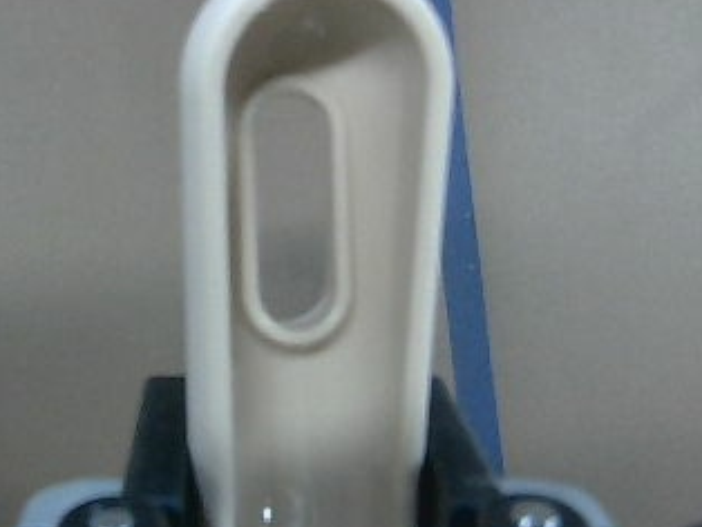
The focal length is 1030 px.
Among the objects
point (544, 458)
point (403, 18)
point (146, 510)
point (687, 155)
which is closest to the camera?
point (146, 510)

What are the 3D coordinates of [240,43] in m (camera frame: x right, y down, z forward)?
(-0.013, -0.027, 0.125)

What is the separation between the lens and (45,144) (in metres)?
0.213

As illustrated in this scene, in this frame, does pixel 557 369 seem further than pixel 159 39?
Yes

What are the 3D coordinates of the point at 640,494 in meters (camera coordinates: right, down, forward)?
(0.065, 0.052, 0.250)

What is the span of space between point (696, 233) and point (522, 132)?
0.165 ft

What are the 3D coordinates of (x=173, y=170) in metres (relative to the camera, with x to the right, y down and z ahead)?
(-0.039, -0.020, 0.222)

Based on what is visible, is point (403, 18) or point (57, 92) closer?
point (403, 18)

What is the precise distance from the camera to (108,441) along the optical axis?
0.694 ft

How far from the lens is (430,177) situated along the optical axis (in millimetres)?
139

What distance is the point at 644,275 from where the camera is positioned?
0.842 feet

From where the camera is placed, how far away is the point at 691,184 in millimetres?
264

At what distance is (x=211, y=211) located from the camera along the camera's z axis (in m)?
0.126

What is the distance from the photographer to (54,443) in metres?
0.208

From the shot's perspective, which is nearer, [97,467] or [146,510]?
[146,510]

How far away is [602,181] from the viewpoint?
0.839 feet

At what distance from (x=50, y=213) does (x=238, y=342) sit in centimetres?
8.3

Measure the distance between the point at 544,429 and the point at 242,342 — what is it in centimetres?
11.5

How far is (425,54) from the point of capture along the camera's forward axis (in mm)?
134

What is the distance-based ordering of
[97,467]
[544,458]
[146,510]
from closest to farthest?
[146,510] → [97,467] → [544,458]

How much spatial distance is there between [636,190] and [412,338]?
133 mm

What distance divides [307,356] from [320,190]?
81 mm

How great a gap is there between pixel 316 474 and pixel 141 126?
0.100 meters
